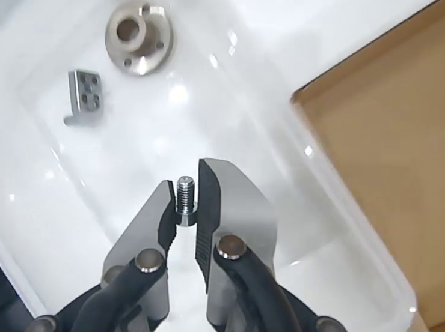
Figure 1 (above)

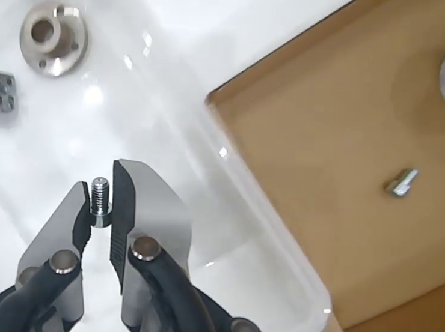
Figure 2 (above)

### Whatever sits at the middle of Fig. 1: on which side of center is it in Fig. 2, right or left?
left

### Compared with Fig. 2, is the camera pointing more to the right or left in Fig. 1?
left

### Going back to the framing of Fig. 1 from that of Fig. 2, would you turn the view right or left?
left

